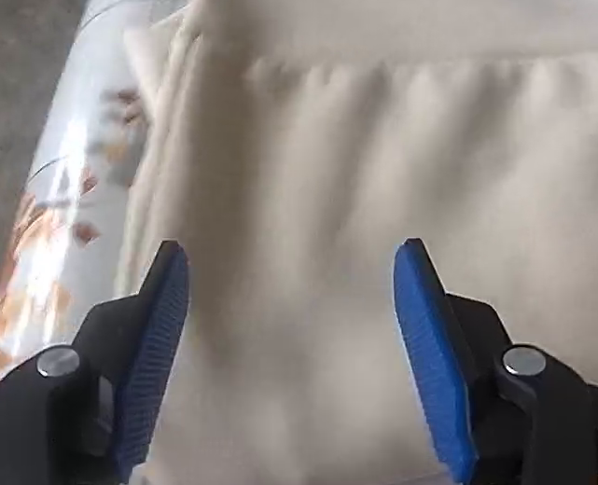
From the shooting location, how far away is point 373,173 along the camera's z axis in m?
0.202

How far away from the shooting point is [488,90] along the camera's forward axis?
0.214 m

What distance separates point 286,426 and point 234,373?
0.069 ft

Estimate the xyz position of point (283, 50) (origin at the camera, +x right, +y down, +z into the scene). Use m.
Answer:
(-0.007, -0.078, 0.226)

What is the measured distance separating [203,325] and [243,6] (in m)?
0.141

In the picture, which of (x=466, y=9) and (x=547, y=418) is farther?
(x=466, y=9)

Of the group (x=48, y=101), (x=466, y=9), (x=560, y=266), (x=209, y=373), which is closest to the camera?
(x=209, y=373)

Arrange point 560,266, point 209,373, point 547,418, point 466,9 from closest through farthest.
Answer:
point 547,418
point 209,373
point 560,266
point 466,9

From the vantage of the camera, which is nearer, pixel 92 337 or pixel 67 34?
pixel 92 337

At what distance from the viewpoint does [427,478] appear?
0.176 metres

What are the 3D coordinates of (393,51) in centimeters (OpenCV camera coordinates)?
(4.0, -7.9, 22.9)

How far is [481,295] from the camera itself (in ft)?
0.591

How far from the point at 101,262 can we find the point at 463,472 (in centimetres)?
15.6

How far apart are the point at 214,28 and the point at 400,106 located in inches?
3.17

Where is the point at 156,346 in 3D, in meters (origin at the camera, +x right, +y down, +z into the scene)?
(-0.024, 0.018, 0.095)

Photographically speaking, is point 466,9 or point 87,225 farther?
point 466,9

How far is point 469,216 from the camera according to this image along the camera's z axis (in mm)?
194

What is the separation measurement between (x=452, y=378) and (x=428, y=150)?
137 millimetres

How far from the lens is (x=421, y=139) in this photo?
0.206m

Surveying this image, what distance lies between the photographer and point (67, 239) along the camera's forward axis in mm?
201

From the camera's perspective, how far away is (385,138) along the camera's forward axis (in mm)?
206

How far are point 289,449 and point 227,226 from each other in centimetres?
7.3

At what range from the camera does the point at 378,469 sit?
0.158 metres
